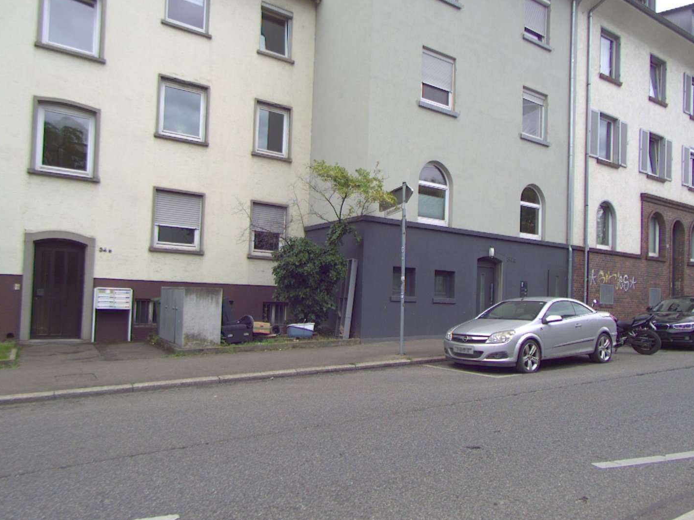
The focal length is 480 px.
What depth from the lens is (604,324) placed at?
11038 millimetres

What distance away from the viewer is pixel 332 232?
1173 centimetres

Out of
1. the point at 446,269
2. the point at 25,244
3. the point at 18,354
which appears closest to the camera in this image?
the point at 18,354

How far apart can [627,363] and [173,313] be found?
948 centimetres

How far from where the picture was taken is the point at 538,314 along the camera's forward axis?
9.70 metres

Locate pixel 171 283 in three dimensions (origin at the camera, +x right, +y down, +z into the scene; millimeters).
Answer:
(-4093, 521, 10935)

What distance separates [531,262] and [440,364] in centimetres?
796

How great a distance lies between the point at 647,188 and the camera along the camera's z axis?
20818 millimetres

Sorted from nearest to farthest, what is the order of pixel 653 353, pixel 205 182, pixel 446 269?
pixel 653 353, pixel 205 182, pixel 446 269

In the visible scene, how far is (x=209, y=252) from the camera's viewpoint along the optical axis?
43.1 feet

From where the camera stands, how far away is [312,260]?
450 inches

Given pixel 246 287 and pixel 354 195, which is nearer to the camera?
pixel 354 195

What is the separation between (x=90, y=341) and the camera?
10.9 m

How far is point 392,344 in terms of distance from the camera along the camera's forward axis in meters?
11.6

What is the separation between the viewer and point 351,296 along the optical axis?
41.0 ft

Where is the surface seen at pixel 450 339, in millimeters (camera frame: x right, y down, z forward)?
(2048, 1531, 9693)

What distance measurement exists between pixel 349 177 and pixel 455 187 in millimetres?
4637

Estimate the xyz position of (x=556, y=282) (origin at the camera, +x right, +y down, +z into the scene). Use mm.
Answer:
(7172, 764, 17065)

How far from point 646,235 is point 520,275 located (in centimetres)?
894

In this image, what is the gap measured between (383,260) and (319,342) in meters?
2.74

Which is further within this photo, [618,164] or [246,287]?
[618,164]

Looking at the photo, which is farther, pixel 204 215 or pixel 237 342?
pixel 204 215

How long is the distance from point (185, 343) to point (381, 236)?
5610mm
